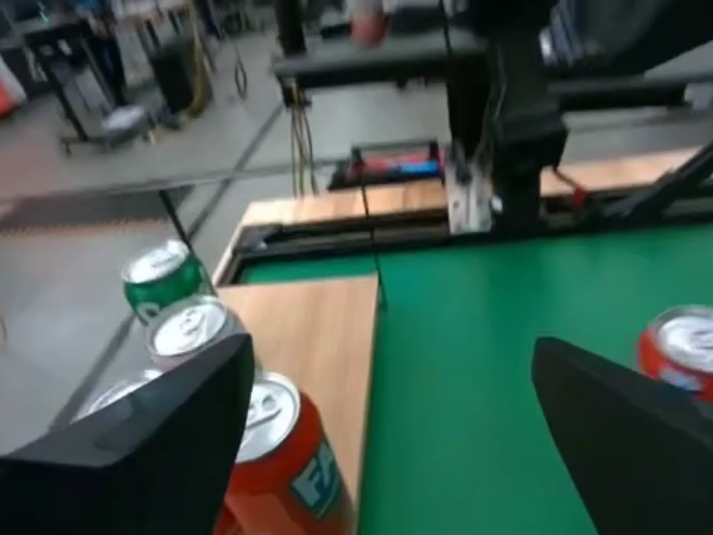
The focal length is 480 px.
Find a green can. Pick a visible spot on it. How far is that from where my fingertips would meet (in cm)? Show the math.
Where the fingertips would meet: at (394, 356), depth: about 11.0 cm
Green can: at (162, 275), depth: about 36.4 cm
Ahead = object depth - fingertip depth = 36.4 - 11.0 = 25.4 cm
Right of the fingertips: about -15.2 cm
Down from the fingertips: about -1.6 cm
Total distance = sqrt(ahead^2 + right^2 + down^2) = sqrt(25.4^2 + (-15.2)^2 + (-1.6)^2) = 29.6 cm
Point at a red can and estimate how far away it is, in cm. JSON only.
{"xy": [704, 351], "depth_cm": 27.2}
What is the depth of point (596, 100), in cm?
77.3
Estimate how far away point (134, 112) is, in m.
4.055
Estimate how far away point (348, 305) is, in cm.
48.4
